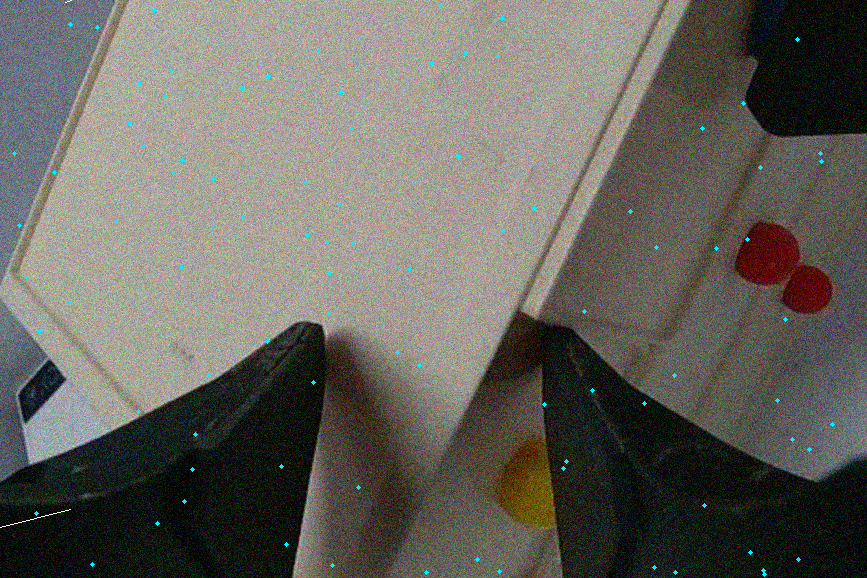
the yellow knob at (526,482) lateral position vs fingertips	Right: 0.8 in.
